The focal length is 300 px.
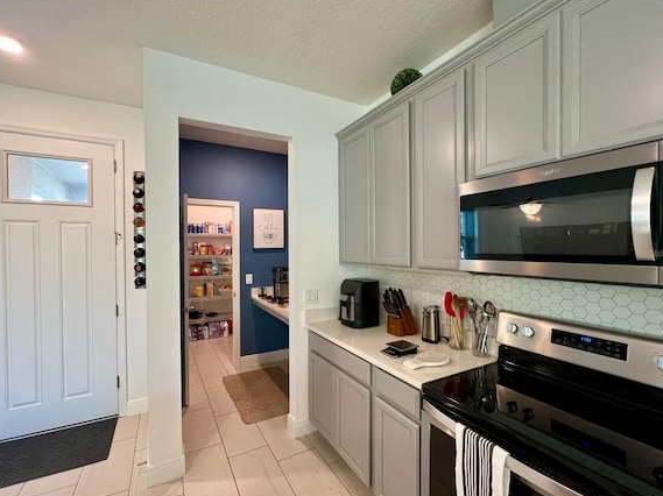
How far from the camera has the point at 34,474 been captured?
1877 mm

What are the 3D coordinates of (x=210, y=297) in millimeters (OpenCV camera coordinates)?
(-2106, 858, 5039)

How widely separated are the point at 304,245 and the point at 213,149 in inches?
81.5

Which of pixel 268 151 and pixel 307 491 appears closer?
pixel 307 491

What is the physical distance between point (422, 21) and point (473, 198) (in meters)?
1.08

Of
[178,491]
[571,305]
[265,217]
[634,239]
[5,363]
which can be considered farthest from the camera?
[265,217]

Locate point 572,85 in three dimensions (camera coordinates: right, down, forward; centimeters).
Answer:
(86, -58, 112)

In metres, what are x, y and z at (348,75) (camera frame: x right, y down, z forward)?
(0.12, -1.27, 2.22)

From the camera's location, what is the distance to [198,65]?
6.62 feet

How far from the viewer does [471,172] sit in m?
1.49

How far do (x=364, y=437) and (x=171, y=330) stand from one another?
138 cm

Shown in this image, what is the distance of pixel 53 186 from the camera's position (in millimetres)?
2391

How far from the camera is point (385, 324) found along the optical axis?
7.93 feet

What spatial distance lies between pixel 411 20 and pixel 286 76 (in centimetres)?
94

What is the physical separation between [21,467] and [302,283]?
7.53 feet

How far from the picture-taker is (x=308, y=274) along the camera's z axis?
2432mm

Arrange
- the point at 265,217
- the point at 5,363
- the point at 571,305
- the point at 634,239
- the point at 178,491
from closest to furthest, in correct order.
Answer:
1. the point at 634,239
2. the point at 571,305
3. the point at 178,491
4. the point at 5,363
5. the point at 265,217

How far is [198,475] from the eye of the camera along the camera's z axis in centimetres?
191

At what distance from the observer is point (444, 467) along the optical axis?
4.02ft

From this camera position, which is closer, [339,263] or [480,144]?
[480,144]

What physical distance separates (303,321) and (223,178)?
7.31 feet

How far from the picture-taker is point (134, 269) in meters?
2.63

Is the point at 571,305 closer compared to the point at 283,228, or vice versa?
the point at 571,305
